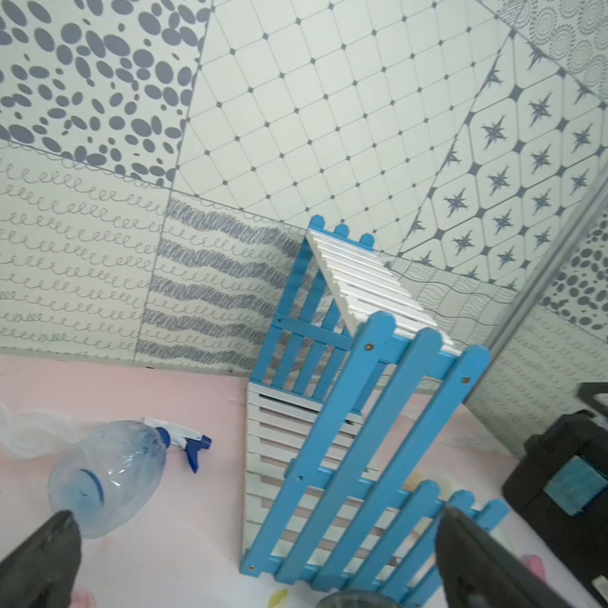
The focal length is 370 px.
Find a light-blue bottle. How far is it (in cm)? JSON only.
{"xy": [105, 478], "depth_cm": 32.6}
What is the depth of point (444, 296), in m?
0.765
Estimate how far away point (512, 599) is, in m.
0.068
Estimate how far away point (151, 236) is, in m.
0.525
